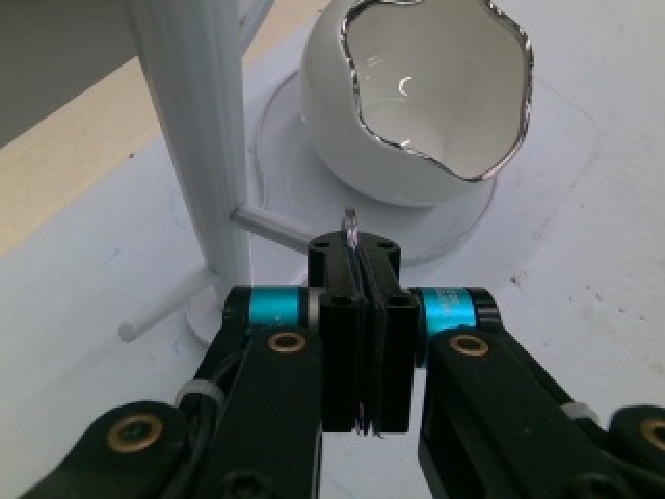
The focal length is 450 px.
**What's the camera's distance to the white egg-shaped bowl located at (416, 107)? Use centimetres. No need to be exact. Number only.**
31

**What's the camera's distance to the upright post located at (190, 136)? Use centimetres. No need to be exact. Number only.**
10

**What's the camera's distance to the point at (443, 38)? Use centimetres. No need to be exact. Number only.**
28

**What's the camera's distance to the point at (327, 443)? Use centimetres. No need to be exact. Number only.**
24

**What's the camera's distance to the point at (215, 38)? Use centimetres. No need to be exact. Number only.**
8

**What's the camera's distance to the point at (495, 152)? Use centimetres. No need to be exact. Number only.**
27

